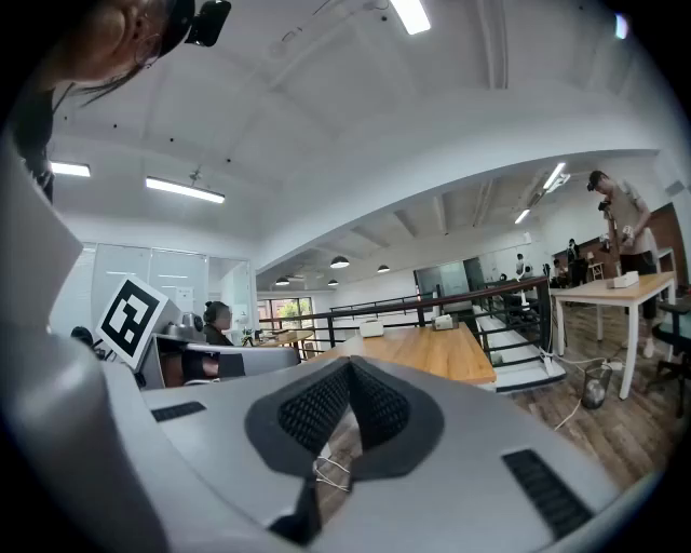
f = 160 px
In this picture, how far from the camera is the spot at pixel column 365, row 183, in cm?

~213.2 centimeters

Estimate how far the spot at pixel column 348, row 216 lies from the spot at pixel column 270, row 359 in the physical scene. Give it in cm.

~230.1 centimeters

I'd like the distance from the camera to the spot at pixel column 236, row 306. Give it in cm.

~336.7 centimeters

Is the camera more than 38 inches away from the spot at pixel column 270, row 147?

yes

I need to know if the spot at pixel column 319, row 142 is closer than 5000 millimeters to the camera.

yes

